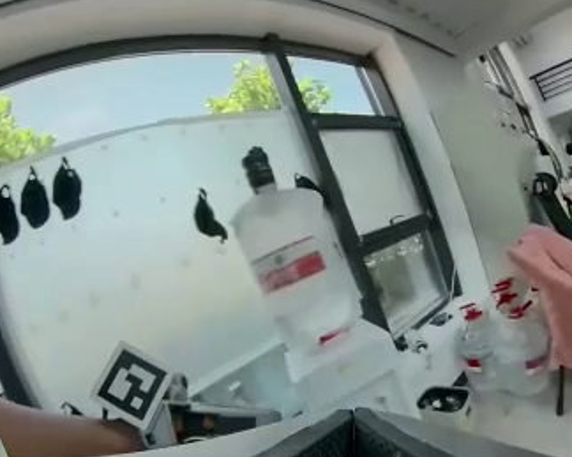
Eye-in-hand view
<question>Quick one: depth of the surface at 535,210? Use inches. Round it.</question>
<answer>51 in</answer>
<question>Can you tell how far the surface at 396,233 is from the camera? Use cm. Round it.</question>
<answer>166 cm</answer>
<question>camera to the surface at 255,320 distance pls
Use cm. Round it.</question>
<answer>125 cm</answer>
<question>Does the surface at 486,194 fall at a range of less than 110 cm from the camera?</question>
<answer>nope</answer>
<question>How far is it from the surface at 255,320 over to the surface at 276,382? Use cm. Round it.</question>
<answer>33 cm</answer>
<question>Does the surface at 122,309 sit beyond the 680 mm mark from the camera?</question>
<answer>yep</answer>
